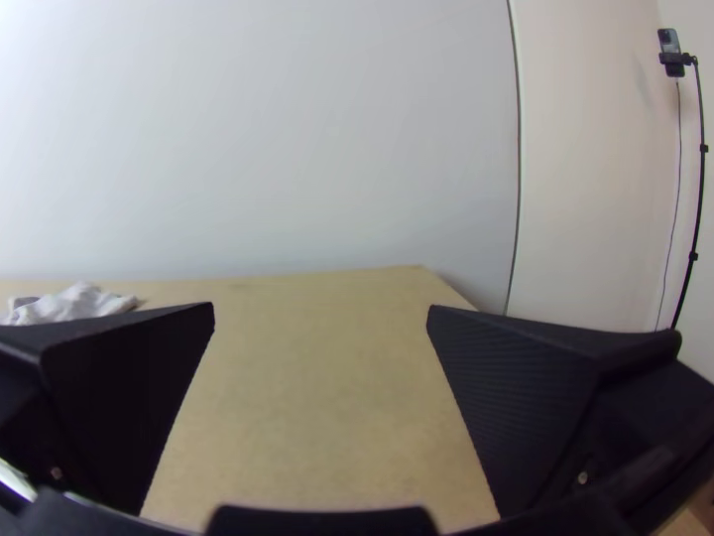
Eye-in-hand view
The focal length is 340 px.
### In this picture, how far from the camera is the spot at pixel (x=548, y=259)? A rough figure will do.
0.69 m.

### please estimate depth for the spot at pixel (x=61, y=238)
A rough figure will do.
0.47 m.

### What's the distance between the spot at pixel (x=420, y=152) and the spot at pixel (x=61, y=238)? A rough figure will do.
0.71 m.

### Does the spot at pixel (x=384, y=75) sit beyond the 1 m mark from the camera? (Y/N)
N.

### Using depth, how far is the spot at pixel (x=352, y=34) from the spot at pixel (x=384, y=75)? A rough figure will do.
0.10 m.

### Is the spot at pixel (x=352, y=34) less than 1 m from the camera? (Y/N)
Y.

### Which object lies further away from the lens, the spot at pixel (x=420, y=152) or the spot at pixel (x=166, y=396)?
The spot at pixel (x=420, y=152).

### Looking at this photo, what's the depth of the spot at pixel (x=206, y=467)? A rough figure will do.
0.20 m.

